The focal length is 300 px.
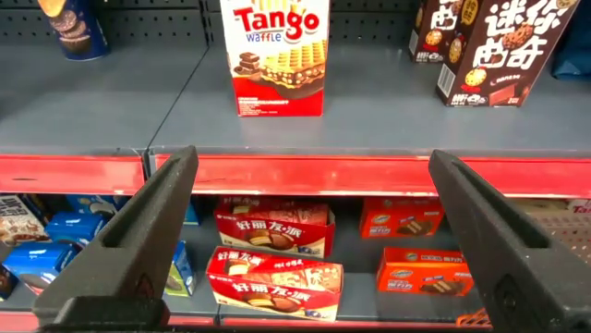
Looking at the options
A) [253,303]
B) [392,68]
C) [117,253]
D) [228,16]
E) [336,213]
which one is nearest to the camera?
[117,253]

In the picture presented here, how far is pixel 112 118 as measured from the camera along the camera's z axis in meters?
0.316

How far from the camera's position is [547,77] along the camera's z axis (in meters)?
0.377

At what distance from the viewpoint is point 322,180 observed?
10.78 inches

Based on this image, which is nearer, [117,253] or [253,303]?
[117,253]

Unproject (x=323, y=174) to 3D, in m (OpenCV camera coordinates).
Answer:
(0.025, 0.006, 0.272)

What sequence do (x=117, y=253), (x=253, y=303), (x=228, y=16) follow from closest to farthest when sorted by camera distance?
(x=117, y=253), (x=228, y=16), (x=253, y=303)

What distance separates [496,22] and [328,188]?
212mm

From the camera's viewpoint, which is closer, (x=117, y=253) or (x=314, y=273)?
(x=117, y=253)

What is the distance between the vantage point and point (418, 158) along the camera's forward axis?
0.273 meters

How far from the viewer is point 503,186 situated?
0.281 m

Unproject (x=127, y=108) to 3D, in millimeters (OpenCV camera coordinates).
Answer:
(-186, -66, 330)

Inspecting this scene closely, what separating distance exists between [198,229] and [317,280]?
306 mm

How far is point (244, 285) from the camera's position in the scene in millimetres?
479

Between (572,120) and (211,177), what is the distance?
1.206ft

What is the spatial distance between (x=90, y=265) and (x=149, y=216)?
1.9 centimetres

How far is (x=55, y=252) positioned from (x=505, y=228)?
637 mm

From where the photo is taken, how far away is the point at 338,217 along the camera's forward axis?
64.7 centimetres

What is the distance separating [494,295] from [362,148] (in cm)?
20.0

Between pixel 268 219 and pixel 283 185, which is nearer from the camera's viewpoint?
pixel 283 185

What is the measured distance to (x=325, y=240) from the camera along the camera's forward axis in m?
0.549

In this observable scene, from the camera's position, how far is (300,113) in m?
0.313

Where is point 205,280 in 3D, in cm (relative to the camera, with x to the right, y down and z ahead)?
(-17.2, 21.4, 57.2)
